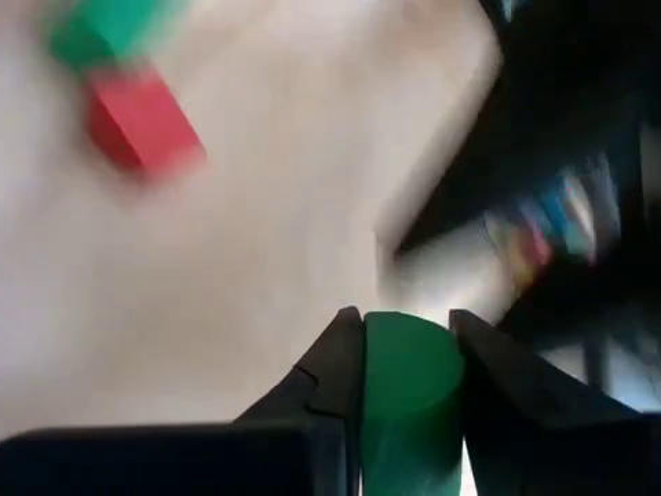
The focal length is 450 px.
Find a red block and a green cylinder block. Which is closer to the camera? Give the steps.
Red block: pixel (141, 131), depth ≈ 16.7 cm
Green cylinder block: pixel (409, 434), depth ≈ 7.5 cm
Compare the depths: 7.5 < 16.7
Answer: green cylinder block
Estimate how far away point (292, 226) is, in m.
0.239
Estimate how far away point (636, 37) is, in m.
0.087
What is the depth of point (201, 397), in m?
0.185
